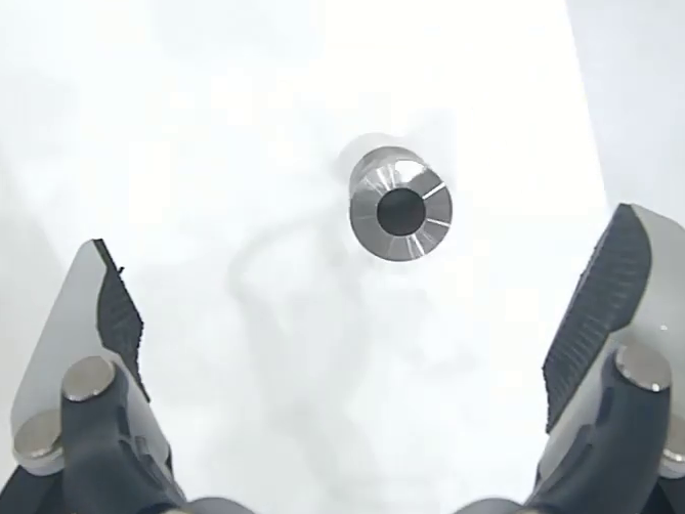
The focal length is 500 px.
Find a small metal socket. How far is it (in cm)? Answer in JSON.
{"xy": [399, 205], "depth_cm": 18.6}
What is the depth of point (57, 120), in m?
0.225
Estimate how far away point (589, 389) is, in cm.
8.0
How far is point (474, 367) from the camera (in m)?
0.263
